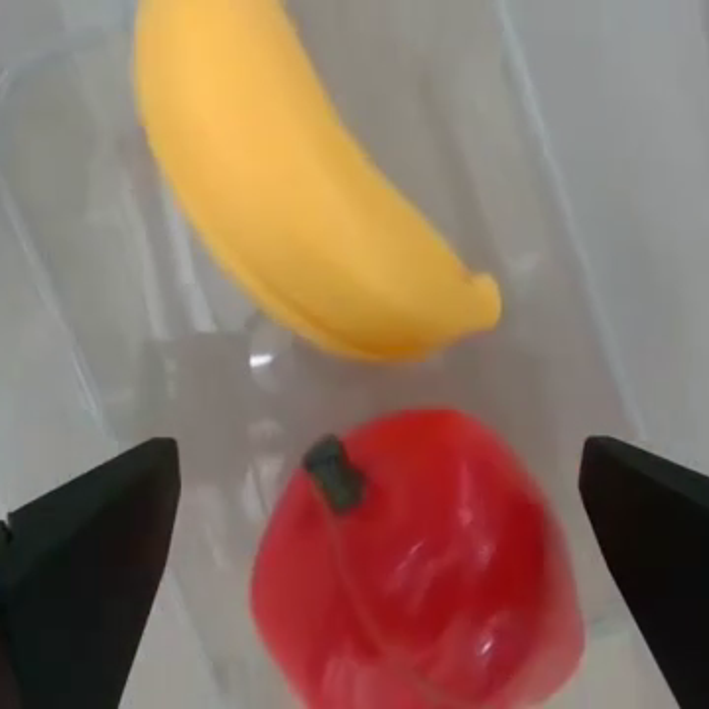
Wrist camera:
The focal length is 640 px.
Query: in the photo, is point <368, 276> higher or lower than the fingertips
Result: In the photo, point <368, 276> appears higher than the fingertips.
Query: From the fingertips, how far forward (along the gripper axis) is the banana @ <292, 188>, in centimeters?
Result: The banana @ <292, 188> is 0.8 centimeters ahead.
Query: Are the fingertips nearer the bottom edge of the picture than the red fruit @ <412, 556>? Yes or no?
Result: No.
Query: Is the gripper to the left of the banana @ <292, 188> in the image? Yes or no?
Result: No.
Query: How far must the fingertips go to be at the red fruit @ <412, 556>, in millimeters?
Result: About 21 millimeters straight-line.
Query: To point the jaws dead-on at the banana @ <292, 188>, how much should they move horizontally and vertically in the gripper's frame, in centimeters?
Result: Shift 1.6 centimeters left and 4.7 centimeters up.
